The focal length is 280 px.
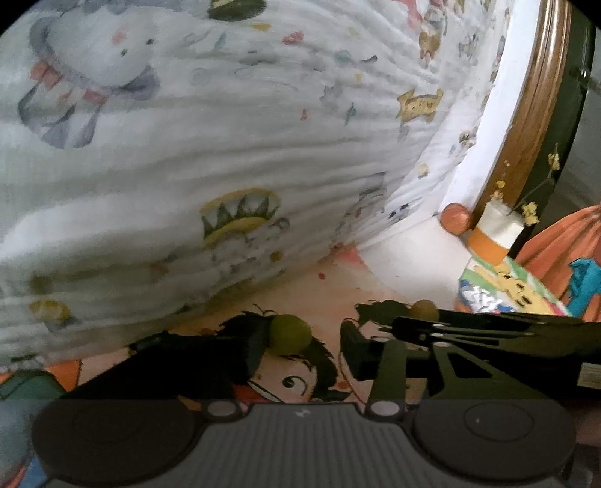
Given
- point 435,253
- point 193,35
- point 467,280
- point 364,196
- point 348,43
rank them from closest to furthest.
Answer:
point 193,35 → point 348,43 → point 364,196 → point 467,280 → point 435,253

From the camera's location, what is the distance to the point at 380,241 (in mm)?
337

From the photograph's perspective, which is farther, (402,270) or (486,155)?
(486,155)

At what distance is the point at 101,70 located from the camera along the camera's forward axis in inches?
1.62

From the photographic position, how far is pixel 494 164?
452 millimetres

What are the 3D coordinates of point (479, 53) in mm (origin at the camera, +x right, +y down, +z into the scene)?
(214, -251, 214)

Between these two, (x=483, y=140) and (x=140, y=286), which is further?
(x=483, y=140)

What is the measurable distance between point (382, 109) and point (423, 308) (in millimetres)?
161

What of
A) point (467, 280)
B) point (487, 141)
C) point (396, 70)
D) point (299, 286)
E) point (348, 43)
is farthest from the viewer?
point (487, 141)

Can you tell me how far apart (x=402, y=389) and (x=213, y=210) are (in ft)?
0.269

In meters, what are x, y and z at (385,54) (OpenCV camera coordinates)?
(0.039, -0.097, 0.101)

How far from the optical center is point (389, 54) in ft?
0.338

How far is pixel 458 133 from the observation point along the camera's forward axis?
264mm

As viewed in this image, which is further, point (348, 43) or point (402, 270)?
point (402, 270)

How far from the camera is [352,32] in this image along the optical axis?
0.267 ft

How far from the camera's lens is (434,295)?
0.926ft

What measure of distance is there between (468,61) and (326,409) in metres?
0.276

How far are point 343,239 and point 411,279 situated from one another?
0.133 meters

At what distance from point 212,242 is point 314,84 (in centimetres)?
7.0

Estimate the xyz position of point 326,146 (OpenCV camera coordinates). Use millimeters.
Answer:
(11, -50, 117)

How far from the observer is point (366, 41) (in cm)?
8.9

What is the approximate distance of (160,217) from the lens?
0.253 feet

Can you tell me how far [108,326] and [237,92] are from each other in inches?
3.76
